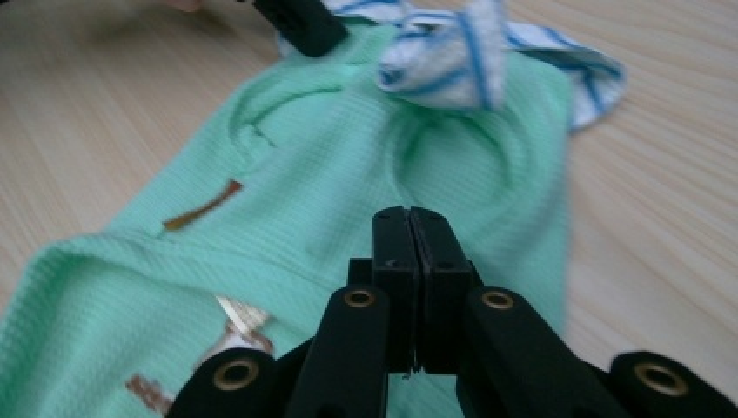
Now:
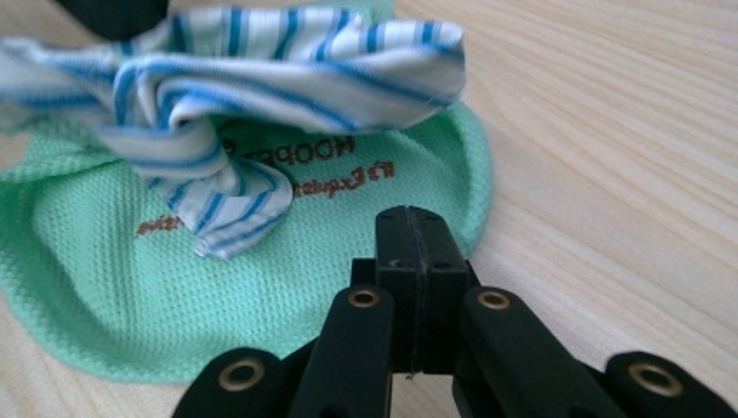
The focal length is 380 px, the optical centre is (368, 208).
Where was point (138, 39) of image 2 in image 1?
moved
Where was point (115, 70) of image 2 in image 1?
moved
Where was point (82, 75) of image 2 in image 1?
moved
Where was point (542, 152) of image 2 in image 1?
[644, 268]
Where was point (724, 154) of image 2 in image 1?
out of view
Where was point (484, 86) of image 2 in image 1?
[578, 182]
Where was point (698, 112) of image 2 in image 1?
out of view
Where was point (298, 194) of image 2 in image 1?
hidden
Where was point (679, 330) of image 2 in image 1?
out of view
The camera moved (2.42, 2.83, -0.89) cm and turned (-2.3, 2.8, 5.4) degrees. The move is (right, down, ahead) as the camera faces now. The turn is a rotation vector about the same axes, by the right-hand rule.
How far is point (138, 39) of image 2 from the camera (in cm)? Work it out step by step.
In image 1: it moved, so can't triangulate
Estimated depth: about 7.8 cm
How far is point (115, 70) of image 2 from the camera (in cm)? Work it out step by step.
In image 1: it moved, so can't triangulate
Estimated depth: about 8.2 cm
